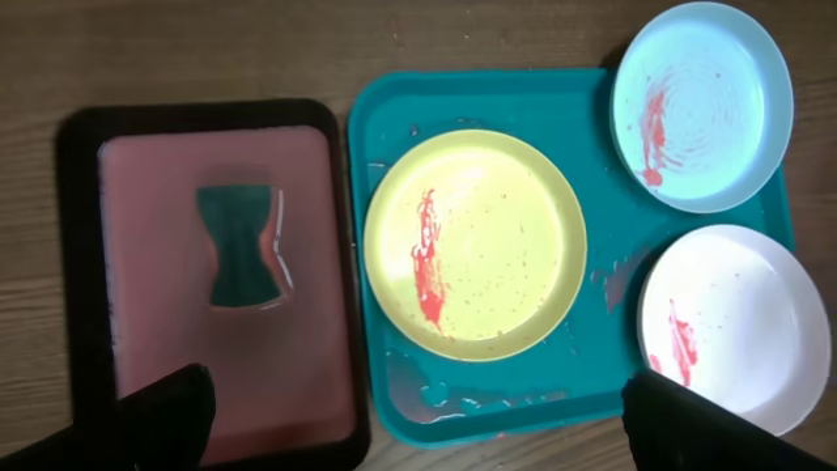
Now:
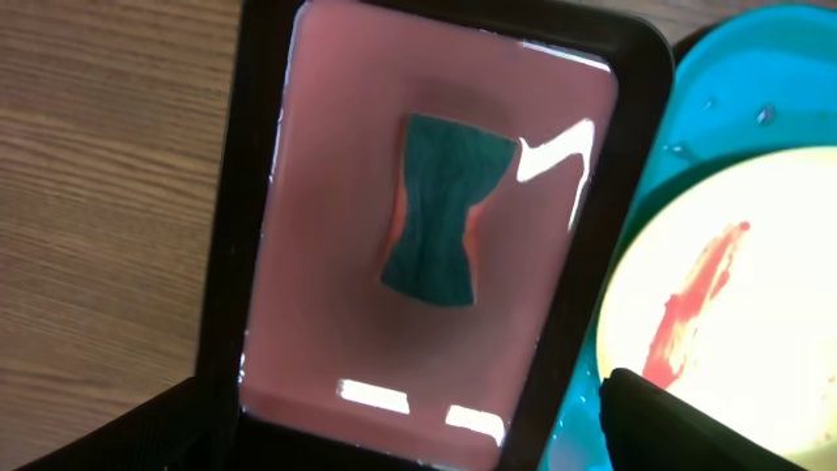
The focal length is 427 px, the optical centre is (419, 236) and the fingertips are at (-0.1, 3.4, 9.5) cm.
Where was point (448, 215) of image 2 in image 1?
[243, 243]
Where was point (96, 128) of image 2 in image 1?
out of view
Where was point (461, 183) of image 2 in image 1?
[239, 220]
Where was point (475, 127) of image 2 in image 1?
[240, 183]
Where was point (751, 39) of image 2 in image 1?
[386, 94]
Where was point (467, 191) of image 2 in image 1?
[247, 224]
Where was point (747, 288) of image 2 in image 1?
[452, 225]
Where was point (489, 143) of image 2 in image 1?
[253, 190]
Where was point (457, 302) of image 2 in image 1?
[269, 297]
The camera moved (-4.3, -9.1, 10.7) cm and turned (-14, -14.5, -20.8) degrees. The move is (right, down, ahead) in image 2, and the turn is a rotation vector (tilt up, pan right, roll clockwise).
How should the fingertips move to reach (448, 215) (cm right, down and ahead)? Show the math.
Same point in image 1: (243, 243)
Lens distortion: small
With the camera's turn undone = (243, 243) rotated by (14, 14.5, 20.8) degrees = (381, 99)
Disparity in y = 99 - 215 = -116 px
Pixels from centre = 99 - 236 = -137 px
Depth = (focal length * move down - pixels from centre * move ahead) / disparity = (427 * (-9.1) - (-137) * 10.7) / (-116) = (-3885.7 - (-1465.9)) / (-116) = -2419.8 / (-116) = 20.9 cm
Right of the camera = (x - centre x) * depth / focal length = (448 - 419) * 20.9 / 427 = 1.4 cm
Down from the camera = (y - centre y) * depth / focal length = (215 - 236) * 20.9 / 427 = -1.0 cm
Offset = (right, down, depth) - fingertips = (1.4, -1.0, 20.9) - (-0.1, 3.4, 9.5) = (1.5, -4.4, 11.4) cm
Would the fingertips close on that exact spot? no
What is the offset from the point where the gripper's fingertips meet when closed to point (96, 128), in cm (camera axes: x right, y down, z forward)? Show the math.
Same point in image 1: out of view, so can't triangulate
Depth by eye ~ 24.5 cm
Right of the camera ~ -18.8 cm
Down from the camera ~ -6.3 cm
Offset = (right, down, depth) - fingertips = (-18.8, -6.3, 24.5) - (-0.1, 3.4, 9.5) = (-18.7, -9.7, 15.0) cm
Would the fingertips close on that exact spot? no
